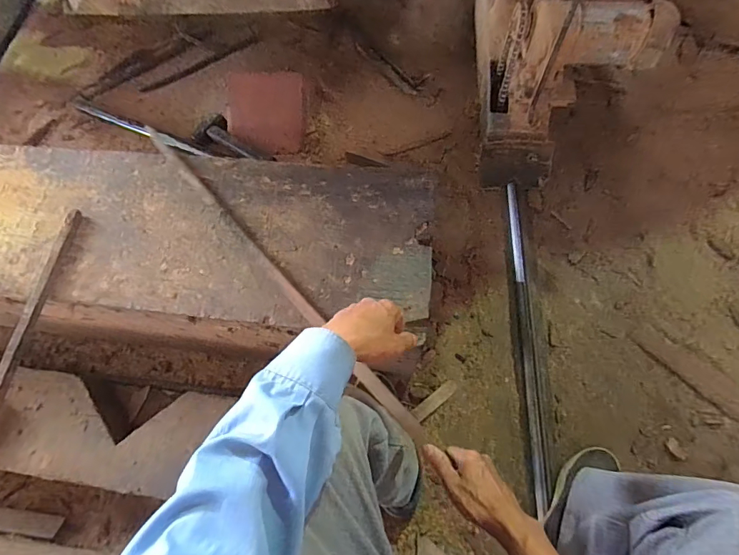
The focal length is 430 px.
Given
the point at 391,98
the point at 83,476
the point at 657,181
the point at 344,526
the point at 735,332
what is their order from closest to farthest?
the point at 344,526 → the point at 83,476 → the point at 735,332 → the point at 657,181 → the point at 391,98

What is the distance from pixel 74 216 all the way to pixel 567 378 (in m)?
0.984

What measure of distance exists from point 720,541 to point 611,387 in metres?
0.571

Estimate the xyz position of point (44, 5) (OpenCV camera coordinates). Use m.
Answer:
(-1.081, -0.905, 1.440)

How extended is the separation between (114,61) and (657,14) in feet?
4.795

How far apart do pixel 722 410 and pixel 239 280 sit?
0.925m

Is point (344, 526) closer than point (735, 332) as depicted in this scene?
Yes

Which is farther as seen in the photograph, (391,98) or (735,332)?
(391,98)

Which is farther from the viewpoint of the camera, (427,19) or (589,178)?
(427,19)

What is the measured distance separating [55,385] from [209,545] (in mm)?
727

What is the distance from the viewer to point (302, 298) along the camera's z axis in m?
0.683

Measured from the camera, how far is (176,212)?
764mm

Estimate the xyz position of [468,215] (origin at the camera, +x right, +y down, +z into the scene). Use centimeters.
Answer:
(24.1, -15.1, 105.5)

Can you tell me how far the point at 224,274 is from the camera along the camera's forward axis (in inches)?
27.88

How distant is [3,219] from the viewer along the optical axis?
0.791 m

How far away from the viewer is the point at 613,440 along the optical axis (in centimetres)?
82.8

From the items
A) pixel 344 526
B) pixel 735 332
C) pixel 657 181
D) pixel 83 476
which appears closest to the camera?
pixel 344 526

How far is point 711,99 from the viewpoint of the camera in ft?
3.834

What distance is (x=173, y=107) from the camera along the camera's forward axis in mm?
1286

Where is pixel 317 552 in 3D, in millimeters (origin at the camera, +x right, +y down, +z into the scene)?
(-45, 239, 376)

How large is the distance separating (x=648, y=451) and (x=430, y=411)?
0.412 m

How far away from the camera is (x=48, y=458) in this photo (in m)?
0.785

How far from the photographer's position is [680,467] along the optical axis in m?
0.795
